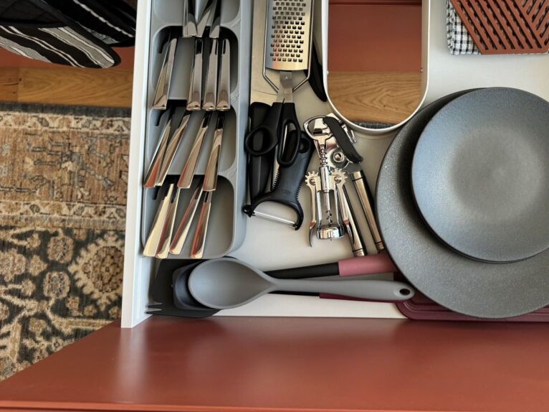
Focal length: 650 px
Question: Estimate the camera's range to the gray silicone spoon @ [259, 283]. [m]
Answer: About 0.814m.

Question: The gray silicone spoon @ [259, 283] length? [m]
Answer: About 0.279m.

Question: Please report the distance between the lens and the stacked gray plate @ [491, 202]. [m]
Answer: About 0.775m.

